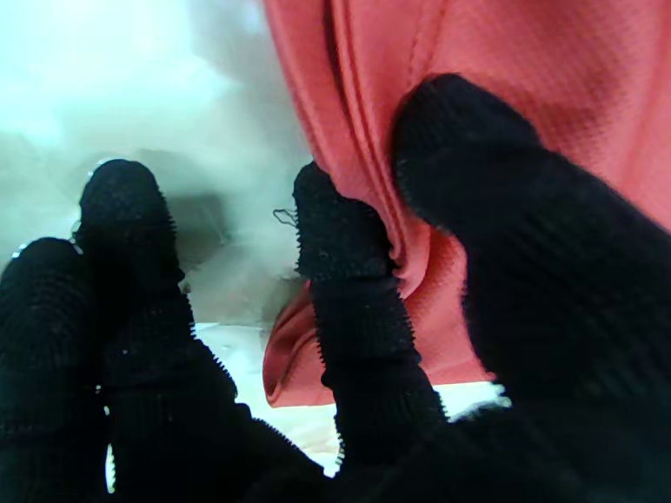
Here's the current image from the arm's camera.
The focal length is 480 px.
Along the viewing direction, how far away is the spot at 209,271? Approximately 12.8 cm.
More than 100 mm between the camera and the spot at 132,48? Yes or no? no
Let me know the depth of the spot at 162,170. 9.8 cm, roughly.
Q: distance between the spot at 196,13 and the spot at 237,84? About 1.5 cm.
